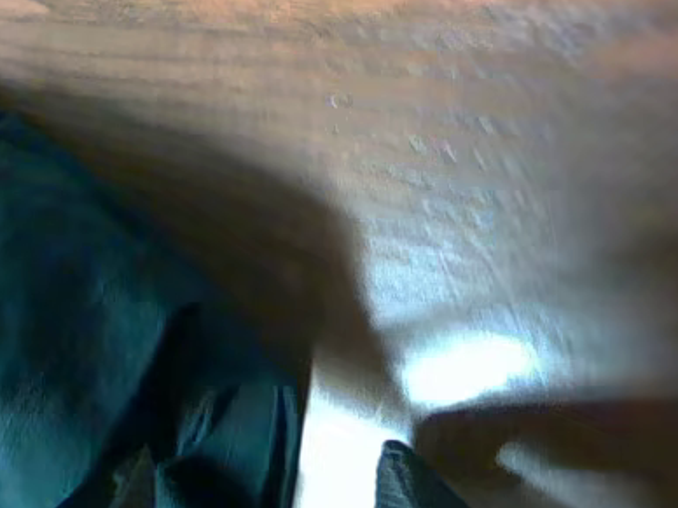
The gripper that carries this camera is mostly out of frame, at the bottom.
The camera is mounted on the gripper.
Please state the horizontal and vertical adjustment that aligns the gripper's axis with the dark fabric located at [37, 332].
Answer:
0.037 m to the left, then 0.025 m up
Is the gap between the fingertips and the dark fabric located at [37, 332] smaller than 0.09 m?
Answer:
Yes
